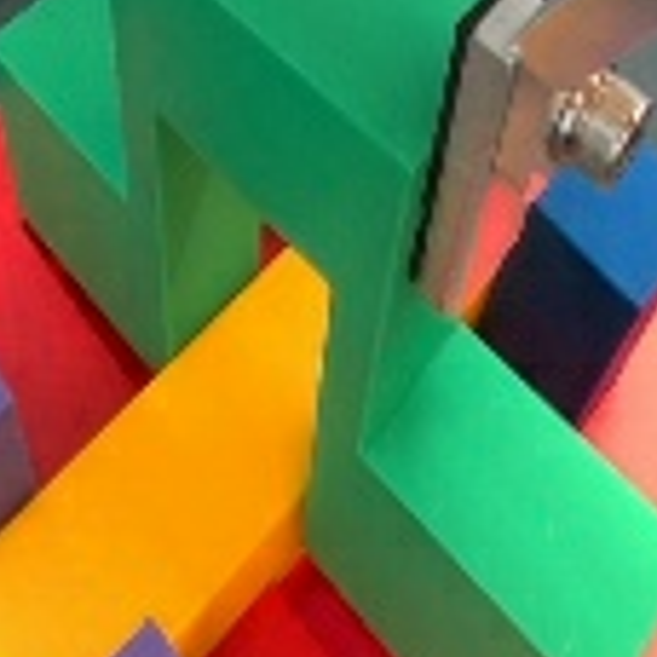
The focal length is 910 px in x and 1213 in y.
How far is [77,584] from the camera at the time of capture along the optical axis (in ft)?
0.581

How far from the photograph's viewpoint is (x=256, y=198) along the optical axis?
152mm

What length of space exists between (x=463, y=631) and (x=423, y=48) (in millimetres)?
85

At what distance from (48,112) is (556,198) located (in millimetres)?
113

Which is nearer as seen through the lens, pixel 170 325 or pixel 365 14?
pixel 365 14

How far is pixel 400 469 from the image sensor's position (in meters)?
0.169

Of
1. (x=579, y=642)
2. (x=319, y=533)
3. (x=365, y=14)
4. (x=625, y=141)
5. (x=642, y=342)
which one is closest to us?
(x=625, y=141)

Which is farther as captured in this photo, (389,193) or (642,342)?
(642,342)

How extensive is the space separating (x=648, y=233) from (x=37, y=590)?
13.8cm

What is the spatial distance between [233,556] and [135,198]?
5.9cm

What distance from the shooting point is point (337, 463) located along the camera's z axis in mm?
178

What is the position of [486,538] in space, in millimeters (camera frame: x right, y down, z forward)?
(28, 28, 165)

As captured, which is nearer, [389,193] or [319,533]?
[389,193]

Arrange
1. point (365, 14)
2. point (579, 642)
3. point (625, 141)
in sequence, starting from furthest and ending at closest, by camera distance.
1. point (579, 642)
2. point (365, 14)
3. point (625, 141)

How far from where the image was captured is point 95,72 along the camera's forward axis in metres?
0.205

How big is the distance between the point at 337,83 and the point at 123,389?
0.395 feet

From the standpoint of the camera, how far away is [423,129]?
12.4cm

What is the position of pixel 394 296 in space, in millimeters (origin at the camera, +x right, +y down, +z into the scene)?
(10, -4, 142)

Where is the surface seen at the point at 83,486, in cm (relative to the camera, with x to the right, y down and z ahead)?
(-5.1, 2.5, 18.6)

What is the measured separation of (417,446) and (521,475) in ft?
0.063

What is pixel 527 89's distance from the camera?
0.354 ft

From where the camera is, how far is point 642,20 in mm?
100

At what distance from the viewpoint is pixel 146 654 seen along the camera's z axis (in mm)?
146
